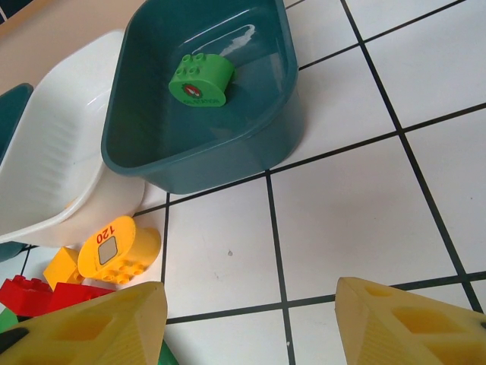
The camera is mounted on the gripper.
For a robot that picked up the white tray at x=45, y=176, which way would it carry it to reach the green lego at x=201, y=80, left or right in the frame?
right
With respect to the white tray at x=45, y=176, where is the yellow rounded lego at x=117, y=247 in depth from the camera: closer or farther?
closer
left or right: which way does the yellow rounded lego at x=117, y=247 go to reach the green lego at x=201, y=80?
right
In this photo, which way must the yellow rounded lego at x=117, y=247 travel vertically to reach the white tray at x=45, y=176: up or down?
up
relative to the green lego at x=201, y=80, is the yellow rounded lego at x=117, y=247 down or up in the photo
down
